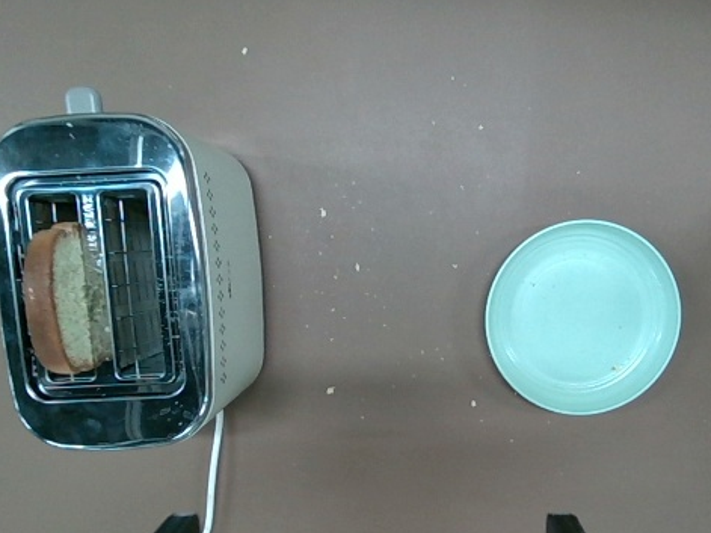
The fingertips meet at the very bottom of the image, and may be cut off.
I'm aiming for the toaster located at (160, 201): left or right from here? left
sideways move needed to align with the bread located at (64, 287), in m? Digits only. Use signs: + is right. -0.224
Distance of the toaster from the lens, in m? Digits only. 0.415
By how much should the gripper move forward to bring its tips level with the bread located at (64, 287), in m? Digits only. 0.231
